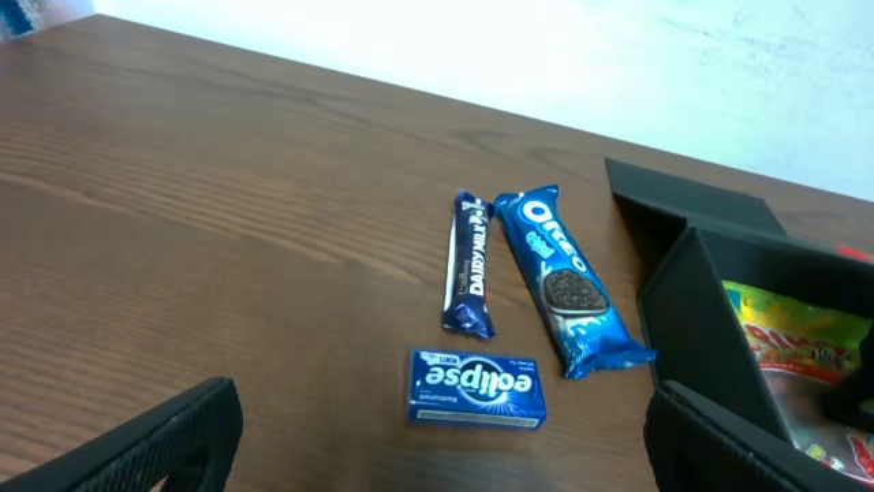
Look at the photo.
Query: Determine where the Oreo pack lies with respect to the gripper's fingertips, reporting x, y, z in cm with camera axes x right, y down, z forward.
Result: (8.5, -1.4, 21.4)
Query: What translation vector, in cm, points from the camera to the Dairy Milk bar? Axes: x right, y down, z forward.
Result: (2.1, 1.0, 31.8)
